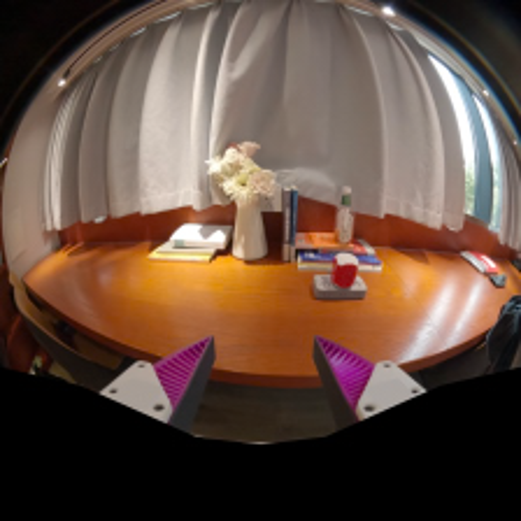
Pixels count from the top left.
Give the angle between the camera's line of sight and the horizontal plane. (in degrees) ~26°
